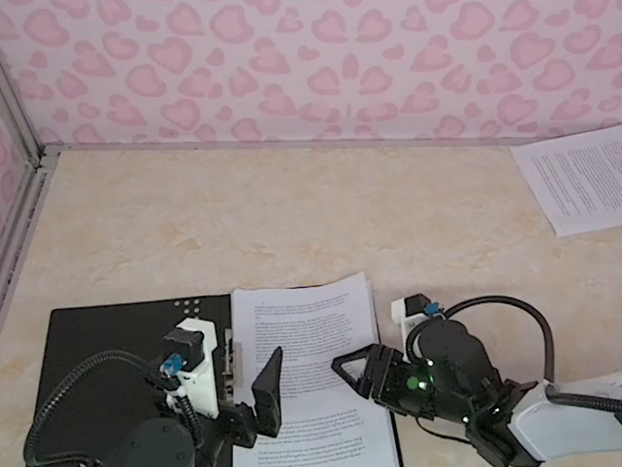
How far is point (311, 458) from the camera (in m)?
0.861
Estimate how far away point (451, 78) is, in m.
1.167
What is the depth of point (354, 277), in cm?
101.7
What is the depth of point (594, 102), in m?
1.213
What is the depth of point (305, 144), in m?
1.249
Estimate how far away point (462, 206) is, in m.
1.148
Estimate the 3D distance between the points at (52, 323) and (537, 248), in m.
0.768
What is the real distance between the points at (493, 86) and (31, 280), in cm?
84.5
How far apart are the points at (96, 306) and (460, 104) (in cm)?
71.3
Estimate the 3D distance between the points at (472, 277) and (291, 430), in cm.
37.2
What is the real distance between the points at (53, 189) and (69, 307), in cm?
26.4
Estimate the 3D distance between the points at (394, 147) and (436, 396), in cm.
56.7
